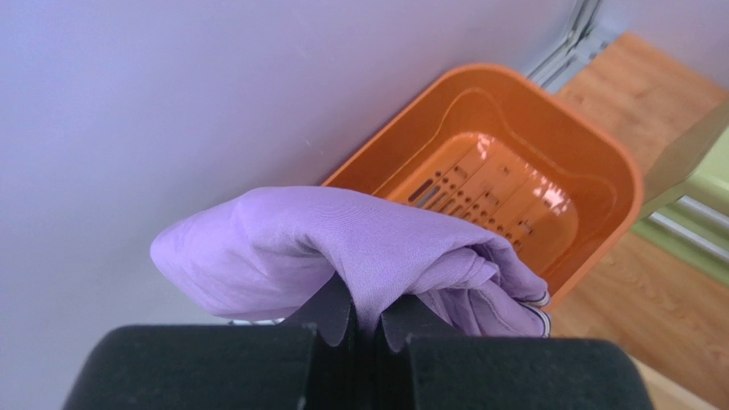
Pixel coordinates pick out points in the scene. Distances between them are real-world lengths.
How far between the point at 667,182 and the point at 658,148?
0.170m

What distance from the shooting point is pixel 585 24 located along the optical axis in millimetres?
663

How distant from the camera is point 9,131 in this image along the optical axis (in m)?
0.218

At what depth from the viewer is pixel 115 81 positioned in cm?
23.6

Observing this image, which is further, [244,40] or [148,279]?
[148,279]

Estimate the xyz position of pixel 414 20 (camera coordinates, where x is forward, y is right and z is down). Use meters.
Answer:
(0.383, 0.047, -0.196)

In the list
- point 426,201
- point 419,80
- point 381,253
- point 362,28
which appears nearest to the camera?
point 381,253

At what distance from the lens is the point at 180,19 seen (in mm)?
236

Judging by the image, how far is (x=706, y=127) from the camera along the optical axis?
0.447 m

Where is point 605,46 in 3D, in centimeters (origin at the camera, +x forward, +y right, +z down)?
(65.8, 42.5, -29.3)

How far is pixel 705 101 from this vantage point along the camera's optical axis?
569 millimetres

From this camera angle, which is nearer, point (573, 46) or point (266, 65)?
point (266, 65)

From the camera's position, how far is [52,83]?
215 mm

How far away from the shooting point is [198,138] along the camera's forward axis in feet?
1.007

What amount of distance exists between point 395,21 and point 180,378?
1.290 feet

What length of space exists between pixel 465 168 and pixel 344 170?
218 mm

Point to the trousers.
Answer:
(342, 248)

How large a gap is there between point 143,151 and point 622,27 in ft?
2.470
